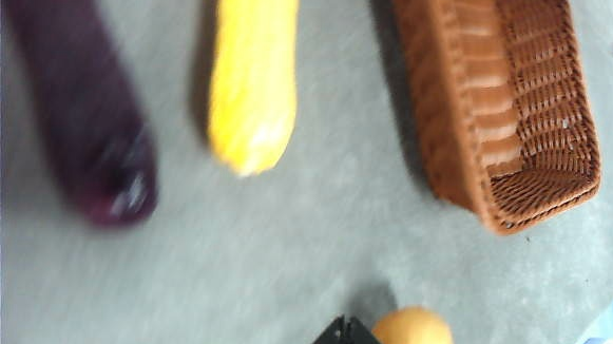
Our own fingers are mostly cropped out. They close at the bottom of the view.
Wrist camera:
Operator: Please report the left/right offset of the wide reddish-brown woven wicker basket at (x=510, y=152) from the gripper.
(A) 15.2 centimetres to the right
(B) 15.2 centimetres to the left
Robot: (A) 15.2 centimetres to the right
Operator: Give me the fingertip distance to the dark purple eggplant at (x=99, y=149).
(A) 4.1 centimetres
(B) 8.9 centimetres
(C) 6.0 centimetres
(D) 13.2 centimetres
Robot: (D) 13.2 centimetres
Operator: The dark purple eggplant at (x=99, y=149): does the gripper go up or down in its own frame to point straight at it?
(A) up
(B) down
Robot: (A) up
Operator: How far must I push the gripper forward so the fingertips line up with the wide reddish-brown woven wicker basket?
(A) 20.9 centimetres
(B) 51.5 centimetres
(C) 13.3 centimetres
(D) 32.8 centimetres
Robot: (D) 32.8 centimetres
